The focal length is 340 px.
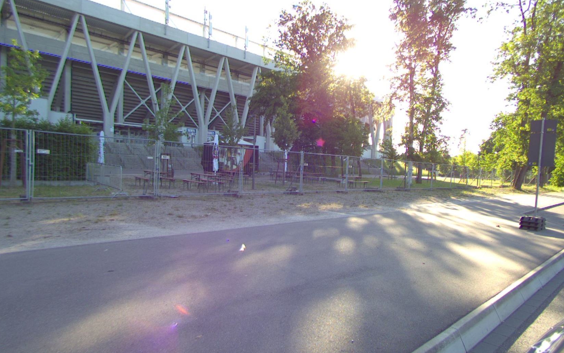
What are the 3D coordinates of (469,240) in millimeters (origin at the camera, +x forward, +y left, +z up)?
(7184, -3891, -1279)

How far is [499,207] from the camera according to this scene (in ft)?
48.6

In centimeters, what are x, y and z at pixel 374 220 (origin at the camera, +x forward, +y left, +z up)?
(936, -252, -116)

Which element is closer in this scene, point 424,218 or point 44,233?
point 44,233

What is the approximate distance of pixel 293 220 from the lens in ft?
28.0

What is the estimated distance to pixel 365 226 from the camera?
8.32 meters

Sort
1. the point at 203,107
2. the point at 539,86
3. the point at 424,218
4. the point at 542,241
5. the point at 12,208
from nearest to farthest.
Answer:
1. the point at 542,241
2. the point at 12,208
3. the point at 424,218
4. the point at 539,86
5. the point at 203,107

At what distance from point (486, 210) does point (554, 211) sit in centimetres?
446

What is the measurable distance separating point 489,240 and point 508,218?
5.26 m

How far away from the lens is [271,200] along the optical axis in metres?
12.8

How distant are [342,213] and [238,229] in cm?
442

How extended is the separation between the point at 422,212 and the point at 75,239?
10.4 m

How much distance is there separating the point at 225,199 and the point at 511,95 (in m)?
33.6

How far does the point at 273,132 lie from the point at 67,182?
11.9 meters

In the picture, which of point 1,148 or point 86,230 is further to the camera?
point 1,148

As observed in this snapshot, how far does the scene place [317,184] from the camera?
23704 mm

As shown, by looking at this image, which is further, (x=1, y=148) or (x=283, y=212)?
(x=1, y=148)

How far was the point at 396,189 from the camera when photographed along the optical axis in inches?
893

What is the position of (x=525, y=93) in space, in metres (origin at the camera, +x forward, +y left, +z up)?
(30.09, -20.99, 6.83)

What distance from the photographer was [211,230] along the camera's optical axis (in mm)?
6896

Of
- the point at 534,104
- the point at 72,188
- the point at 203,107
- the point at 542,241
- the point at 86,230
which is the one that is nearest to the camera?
the point at 86,230

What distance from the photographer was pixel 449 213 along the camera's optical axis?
1192 cm

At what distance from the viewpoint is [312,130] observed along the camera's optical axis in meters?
35.8
